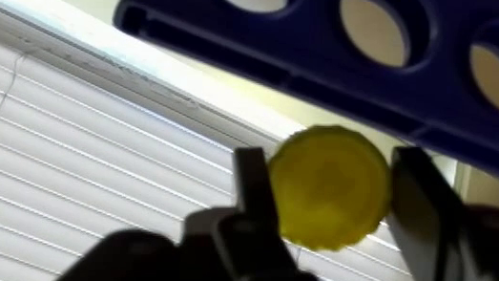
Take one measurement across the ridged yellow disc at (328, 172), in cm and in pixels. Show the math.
Physical size ≈ 2.8 cm
Edge pixels: (320, 125), (342, 248)
Apparent size = √((342 - 320)² + (248 - 125)²) = 125 px
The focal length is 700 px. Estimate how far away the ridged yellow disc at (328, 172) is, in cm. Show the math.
Distance = focal length × physical size / apparent size = 700 × 2.8 / 125 = 15.7 cm
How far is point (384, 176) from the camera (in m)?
0.157
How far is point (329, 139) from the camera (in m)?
0.156
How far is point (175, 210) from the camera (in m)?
0.654
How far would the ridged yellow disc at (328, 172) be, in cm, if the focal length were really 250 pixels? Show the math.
Distance = focal length × physical size / apparent size = 250 × 2.8 / 125 = 5.6 cm
